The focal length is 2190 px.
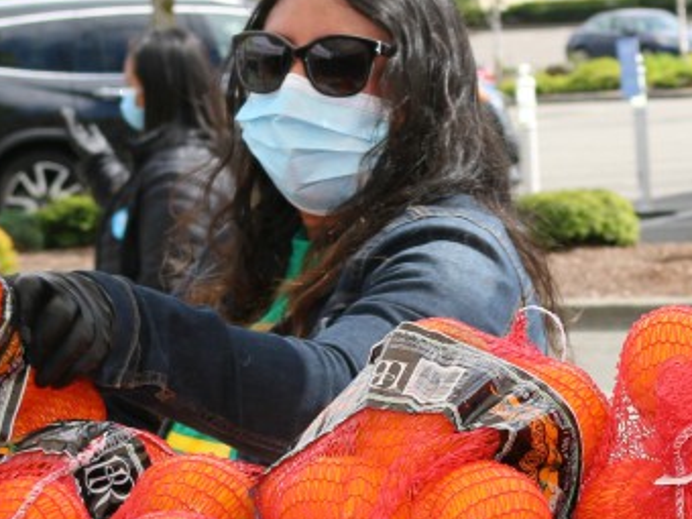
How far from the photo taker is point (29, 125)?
1783 centimetres

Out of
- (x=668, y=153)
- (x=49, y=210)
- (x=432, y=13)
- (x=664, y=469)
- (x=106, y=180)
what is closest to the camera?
(x=664, y=469)

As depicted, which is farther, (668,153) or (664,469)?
(668,153)

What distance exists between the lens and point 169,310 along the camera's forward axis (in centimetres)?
243

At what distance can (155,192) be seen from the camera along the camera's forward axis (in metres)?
6.45

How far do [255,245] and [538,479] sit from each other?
1.61m

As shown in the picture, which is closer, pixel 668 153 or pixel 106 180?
pixel 106 180

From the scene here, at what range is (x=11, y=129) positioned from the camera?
17848 mm

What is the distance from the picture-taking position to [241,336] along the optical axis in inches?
97.6

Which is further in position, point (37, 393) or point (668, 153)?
point (668, 153)

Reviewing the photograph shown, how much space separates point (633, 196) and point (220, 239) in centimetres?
1751

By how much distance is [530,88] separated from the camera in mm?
17182

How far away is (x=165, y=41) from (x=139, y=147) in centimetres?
35

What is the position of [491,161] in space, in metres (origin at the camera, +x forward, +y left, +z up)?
(3.27, -0.22, 0.15)

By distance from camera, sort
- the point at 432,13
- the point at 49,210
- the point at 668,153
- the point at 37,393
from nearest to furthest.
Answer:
the point at 37,393
the point at 432,13
the point at 49,210
the point at 668,153

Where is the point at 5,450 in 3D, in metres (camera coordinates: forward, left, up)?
(2.31, 0.35, -0.20)

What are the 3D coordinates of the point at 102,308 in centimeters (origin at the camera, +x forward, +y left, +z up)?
(234, 25, -5)

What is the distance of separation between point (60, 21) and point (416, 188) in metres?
15.5

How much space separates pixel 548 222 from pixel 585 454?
40.9 feet

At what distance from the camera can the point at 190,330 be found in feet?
7.99

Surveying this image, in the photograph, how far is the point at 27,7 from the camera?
1845cm

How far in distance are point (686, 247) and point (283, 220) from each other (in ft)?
37.6

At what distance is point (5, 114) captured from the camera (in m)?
17.8
